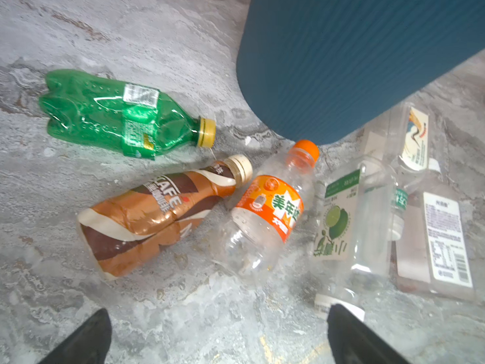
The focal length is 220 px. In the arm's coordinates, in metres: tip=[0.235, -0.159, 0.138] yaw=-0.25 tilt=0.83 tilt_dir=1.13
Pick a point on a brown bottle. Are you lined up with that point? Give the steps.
Brown bottle: pixel (143, 220)
Going straight down, the gripper lands at: (189, 297)
Error right in the image ≈ -0.042 m
Error up in the image ≈ 0.054 m
Image right, in the arm's axes = (cos(yaw), sin(yaw)) = (cos(-0.25), sin(-0.25)) = (0.969, -0.247)
Image up, in the arm's axes = (-sin(yaw), cos(yaw)) = (0.247, 0.969)
Move = error right × image right + error up × image up = -0.042 × (0.969, -0.247) + 0.054 × (0.247, 0.969) = (-0.027, 0.063) m
New position = tip + move = (0.235, -0.159) + (-0.027, 0.063) = (0.208, -0.096) m
Length of the move = √((-0.027)² + 0.063²) = 0.069 m
Lined up (within 0.02 m)? 0.069 ≥ 0.02, so no
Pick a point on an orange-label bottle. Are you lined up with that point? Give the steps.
Orange-label bottle: pixel (272, 199)
Going straight down, the gripper lands at: (189, 297)
Error right in the image ≈ 0.065 m
Error up in the image ≈ 0.076 m
Image right, in the arm's axes = (cos(yaw), sin(yaw)) = (cos(-0.25), sin(-0.25)) = (0.969, -0.247)
Image up, in the arm's axes = (-sin(yaw), cos(yaw)) = (0.247, 0.969)
Move = error right × image right + error up × image up = 0.065 × (0.969, -0.247) + 0.076 × (0.247, 0.969) = (0.082, 0.058) m
New position = tip + move = (0.235, -0.159) + (0.082, 0.058) = (0.317, -0.101) m
Length of the move = √(0.082² + 0.058²) = 0.100 m
Lined up (within 0.02 m)? 0.100 ≥ 0.02, so no
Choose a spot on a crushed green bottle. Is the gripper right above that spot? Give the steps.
Crushed green bottle: pixel (124, 117)
Going straight down, the gripper lands at: (189, 297)
Error right in the image ≈ -0.072 m
Error up in the image ≈ 0.152 m
Image right, in the arm's axes = (cos(yaw), sin(yaw)) = (cos(-0.25), sin(-0.25)) = (0.969, -0.247)
Image up, in the arm's axes = (-sin(yaw), cos(yaw)) = (0.247, 0.969)
Move = error right × image right + error up × image up = -0.072 × (0.969, -0.247) + 0.152 × (0.247, 0.969) = (-0.032, 0.165) m
New position = tip + move = (0.235, -0.159) + (-0.032, 0.165) = (0.203, 0.006) m
Length of the move = √((-0.032)² + 0.165²) = 0.168 m
Lined up (within 0.02 m)? 0.168 ≥ 0.02, so no
